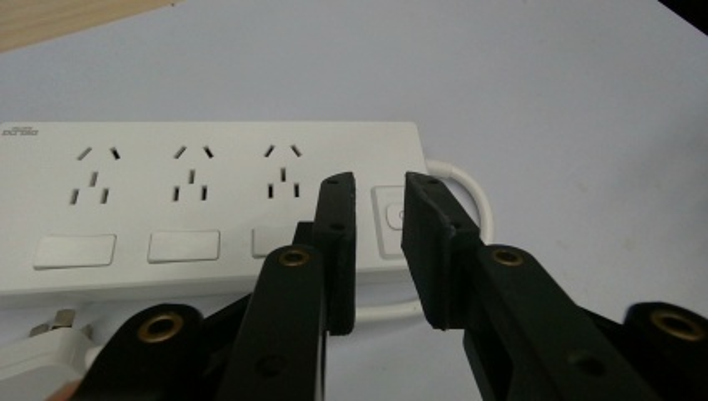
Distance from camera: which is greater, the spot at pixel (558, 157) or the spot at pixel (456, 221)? spot at pixel (558, 157)
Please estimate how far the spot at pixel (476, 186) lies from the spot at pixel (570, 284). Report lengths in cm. 7.5
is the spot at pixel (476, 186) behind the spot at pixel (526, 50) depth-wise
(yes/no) No.
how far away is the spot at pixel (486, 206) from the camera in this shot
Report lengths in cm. 21.0
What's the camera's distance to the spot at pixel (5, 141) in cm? 17.2
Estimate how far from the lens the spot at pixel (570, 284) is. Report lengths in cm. 20.2
